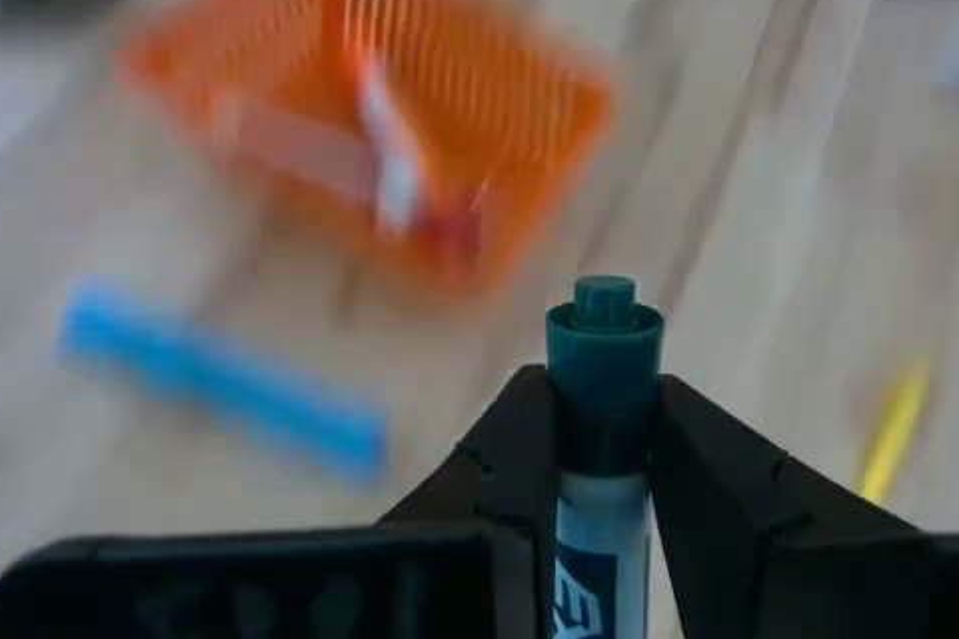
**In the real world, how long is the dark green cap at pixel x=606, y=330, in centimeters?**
2.8 centimeters

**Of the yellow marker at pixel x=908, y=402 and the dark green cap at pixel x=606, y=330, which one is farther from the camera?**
The yellow marker

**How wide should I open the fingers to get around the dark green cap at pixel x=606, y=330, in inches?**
0.6 inches

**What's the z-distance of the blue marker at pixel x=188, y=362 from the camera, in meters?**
0.218 meters

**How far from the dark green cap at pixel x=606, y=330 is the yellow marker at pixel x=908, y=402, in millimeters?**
258 millimeters

